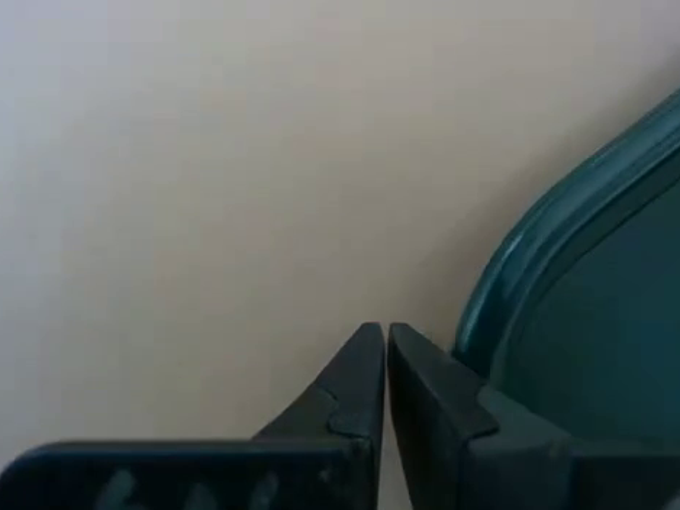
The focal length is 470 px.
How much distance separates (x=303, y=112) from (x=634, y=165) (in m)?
0.08

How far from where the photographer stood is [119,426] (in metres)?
0.11

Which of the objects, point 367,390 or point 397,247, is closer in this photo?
point 367,390

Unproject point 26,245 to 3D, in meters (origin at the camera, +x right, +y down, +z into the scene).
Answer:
(-0.074, -0.002, 0.111)

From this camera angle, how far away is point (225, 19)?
0.11 meters

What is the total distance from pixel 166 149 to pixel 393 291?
6.5 centimetres

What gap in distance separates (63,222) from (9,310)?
0.080 feet

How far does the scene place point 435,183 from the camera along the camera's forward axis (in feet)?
0.39

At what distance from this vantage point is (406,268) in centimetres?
11.7

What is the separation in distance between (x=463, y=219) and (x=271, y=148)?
0.167 feet

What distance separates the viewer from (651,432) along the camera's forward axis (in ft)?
0.39

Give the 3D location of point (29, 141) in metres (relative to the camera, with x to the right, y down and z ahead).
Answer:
(-0.074, -0.027, 0.111)

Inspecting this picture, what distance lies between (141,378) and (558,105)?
4.93 inches

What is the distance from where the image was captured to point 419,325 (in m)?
0.12

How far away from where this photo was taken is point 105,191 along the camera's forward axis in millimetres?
112

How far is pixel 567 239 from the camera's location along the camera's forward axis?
0.380ft

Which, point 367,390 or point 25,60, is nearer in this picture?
point 367,390

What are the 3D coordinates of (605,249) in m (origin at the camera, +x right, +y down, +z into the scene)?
(0.067, -0.001, 0.118)

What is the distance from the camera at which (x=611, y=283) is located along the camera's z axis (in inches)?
4.66

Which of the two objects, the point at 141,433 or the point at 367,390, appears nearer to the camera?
the point at 367,390

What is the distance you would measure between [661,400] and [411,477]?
0.08 m
